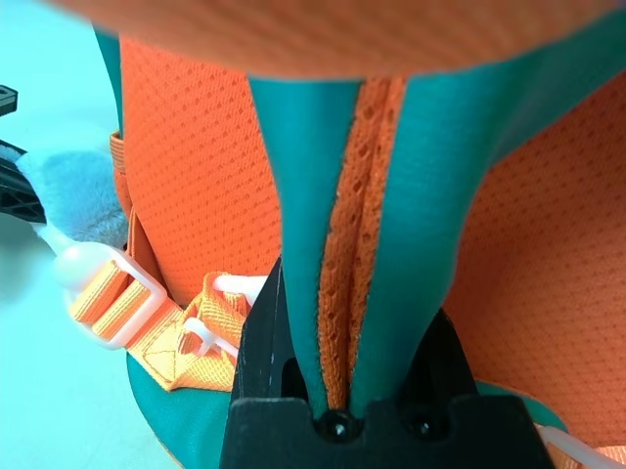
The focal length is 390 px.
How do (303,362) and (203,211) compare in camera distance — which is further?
(203,211)

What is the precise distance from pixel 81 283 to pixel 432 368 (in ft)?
0.376

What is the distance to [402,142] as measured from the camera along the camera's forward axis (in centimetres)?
5.1

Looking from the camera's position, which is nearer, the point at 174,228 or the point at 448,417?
the point at 448,417

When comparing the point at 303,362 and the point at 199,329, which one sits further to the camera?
the point at 199,329

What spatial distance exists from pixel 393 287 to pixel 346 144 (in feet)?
0.079

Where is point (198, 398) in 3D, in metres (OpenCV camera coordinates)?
(-0.034, 0.051, 0.120)

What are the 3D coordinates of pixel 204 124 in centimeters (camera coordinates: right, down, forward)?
(-2.9, -3.1, 10.8)

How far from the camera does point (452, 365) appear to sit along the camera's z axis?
0.243 feet

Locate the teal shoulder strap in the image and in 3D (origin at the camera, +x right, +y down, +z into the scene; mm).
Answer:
(407,224), at (15, -2, 56)

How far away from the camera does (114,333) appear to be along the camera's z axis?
12.7 centimetres

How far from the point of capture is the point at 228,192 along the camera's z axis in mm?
115

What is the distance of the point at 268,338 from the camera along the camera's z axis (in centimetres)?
8.0

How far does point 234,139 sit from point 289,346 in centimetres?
6.1

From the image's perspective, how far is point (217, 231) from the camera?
0.396 ft

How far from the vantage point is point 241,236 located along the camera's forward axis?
0.390ft

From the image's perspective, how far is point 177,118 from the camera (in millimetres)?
112

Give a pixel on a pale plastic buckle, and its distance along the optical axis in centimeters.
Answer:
(84, 264), 13.0 centimeters
